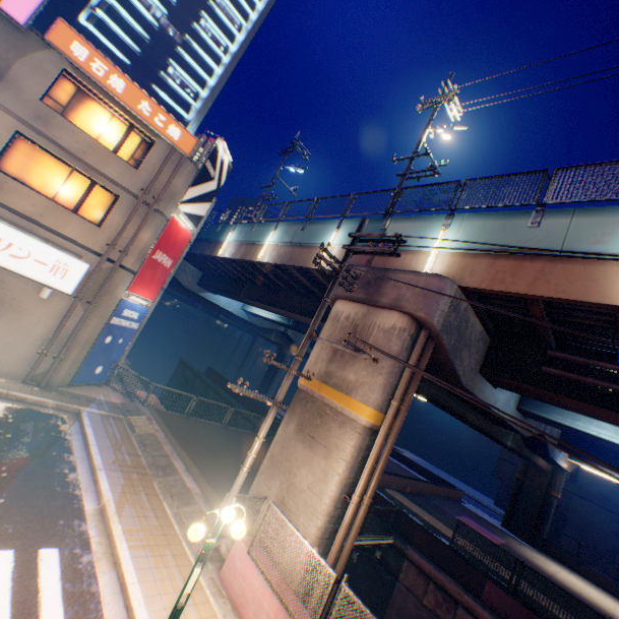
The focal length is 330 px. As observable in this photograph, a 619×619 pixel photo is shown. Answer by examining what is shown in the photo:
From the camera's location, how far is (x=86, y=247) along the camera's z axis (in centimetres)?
1358

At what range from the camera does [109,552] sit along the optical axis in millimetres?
7320

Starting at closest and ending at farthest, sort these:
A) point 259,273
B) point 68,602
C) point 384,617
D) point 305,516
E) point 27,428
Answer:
point 68,602
point 305,516
point 27,428
point 384,617
point 259,273

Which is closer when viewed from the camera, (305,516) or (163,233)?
(305,516)

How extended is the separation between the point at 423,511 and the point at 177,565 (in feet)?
63.1

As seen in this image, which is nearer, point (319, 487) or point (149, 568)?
point (149, 568)

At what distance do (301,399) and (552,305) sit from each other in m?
7.57

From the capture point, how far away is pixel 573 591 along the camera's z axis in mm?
20492

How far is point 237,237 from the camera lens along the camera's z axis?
69.1 feet

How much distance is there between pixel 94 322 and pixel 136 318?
2.69 meters

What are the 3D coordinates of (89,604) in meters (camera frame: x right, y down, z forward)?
(-4.00, 5.36, 6.05)

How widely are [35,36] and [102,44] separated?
104ft

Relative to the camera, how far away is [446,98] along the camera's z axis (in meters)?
14.2

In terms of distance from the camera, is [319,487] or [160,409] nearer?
[319,487]

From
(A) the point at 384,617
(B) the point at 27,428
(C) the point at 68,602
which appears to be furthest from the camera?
(A) the point at 384,617

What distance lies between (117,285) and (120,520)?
32.2ft

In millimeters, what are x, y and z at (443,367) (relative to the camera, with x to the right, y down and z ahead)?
(4354, 1862, 10553)

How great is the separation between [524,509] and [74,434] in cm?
3515

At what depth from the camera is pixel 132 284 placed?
15.3 m

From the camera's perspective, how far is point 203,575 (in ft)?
25.2

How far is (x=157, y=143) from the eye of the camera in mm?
14509

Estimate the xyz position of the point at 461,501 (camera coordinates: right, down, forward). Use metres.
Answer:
(15.14, 19.00, 32.53)

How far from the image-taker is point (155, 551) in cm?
770
